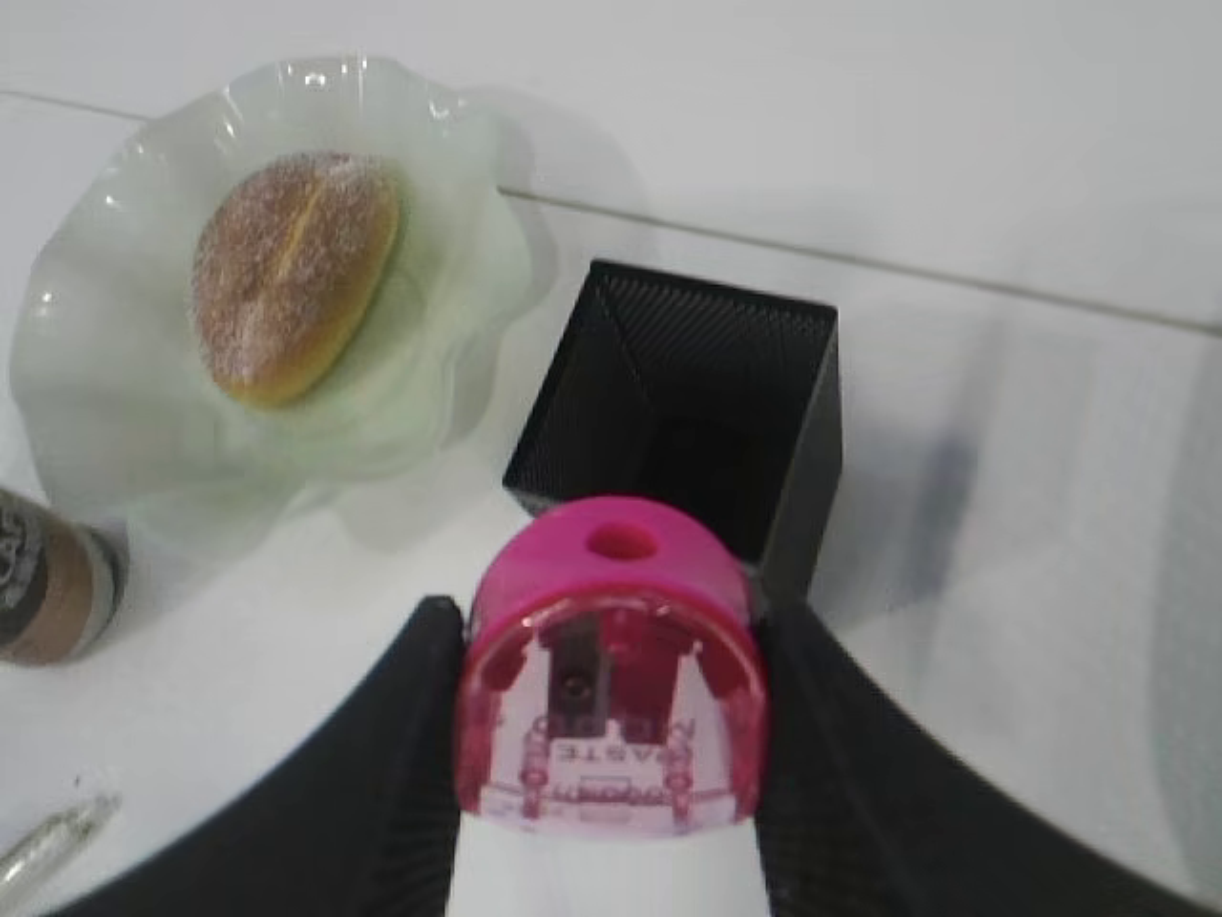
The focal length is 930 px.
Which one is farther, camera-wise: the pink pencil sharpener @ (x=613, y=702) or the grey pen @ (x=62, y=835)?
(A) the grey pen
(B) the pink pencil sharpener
(A) the grey pen
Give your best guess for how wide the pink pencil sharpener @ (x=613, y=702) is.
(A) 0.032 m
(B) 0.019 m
(A) 0.032 m
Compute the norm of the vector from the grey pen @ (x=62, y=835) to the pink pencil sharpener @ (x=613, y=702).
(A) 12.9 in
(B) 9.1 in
(A) 12.9 in
